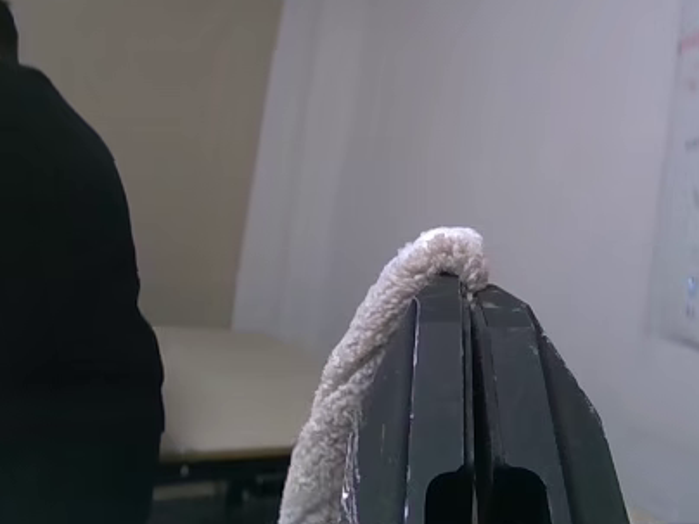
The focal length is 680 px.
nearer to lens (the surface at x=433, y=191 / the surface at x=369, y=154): surface at x=433, y=191
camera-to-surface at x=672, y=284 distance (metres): 1.51
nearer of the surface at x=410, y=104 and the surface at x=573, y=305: surface at x=573, y=305
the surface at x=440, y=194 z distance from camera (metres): 2.26
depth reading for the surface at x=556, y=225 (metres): 1.82
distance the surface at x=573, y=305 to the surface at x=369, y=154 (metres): 1.16
